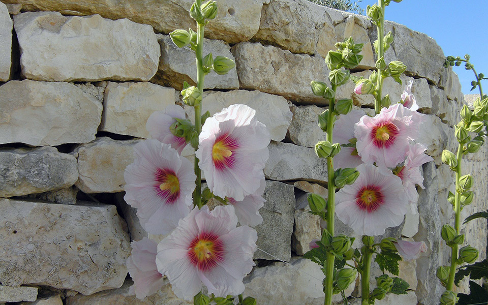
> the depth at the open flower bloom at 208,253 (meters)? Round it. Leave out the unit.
0.59
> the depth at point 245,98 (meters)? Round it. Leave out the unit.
0.85
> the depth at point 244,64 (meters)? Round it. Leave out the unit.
0.85
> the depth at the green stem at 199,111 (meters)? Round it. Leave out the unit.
0.60
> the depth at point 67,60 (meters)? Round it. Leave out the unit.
0.70
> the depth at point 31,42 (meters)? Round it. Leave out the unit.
0.67
